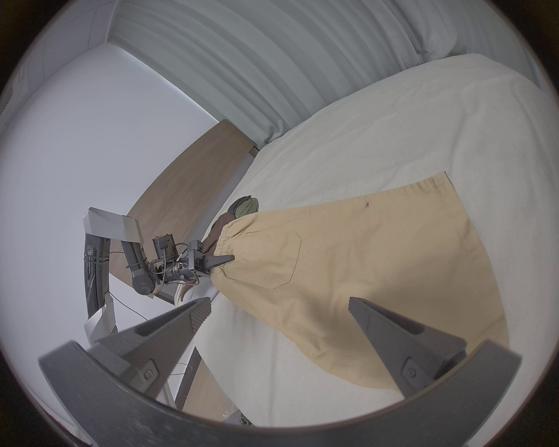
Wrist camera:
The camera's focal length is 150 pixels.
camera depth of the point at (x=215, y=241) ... 21.6 in.
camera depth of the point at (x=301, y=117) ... 41.6 in.
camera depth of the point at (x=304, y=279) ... 8.8 in.
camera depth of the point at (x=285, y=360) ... 7.2 in.
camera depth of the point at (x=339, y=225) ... 9.5 in.
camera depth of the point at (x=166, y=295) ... 30.3 in.
